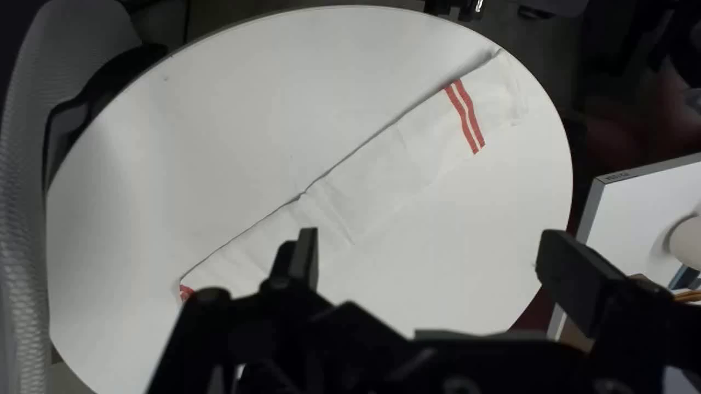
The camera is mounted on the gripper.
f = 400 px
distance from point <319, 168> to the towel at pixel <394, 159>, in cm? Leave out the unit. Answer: 11.3
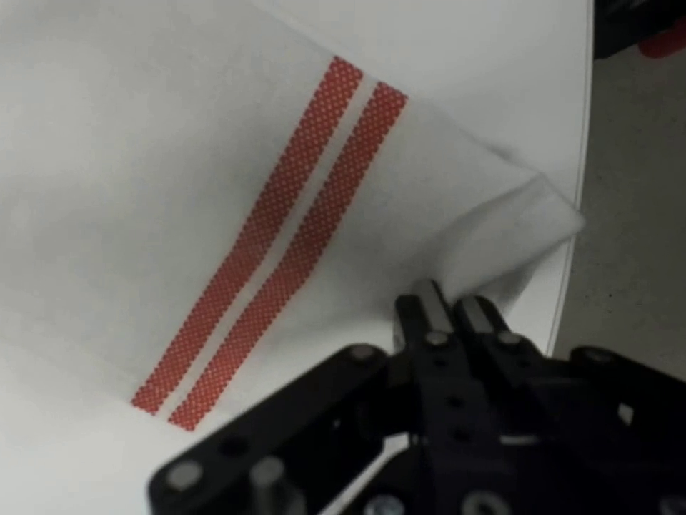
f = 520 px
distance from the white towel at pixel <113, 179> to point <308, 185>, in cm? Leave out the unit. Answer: 6.6
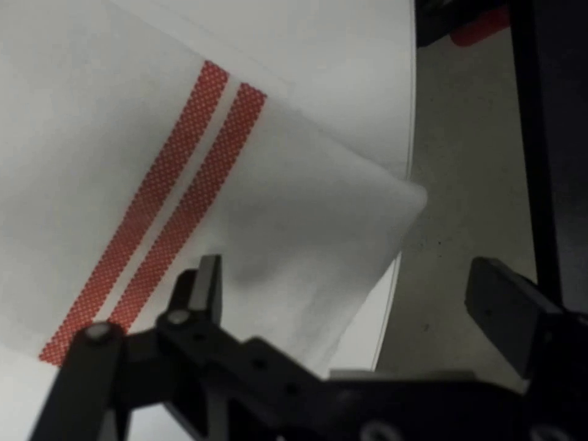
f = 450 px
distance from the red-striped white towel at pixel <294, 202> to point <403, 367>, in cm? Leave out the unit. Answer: 94.8
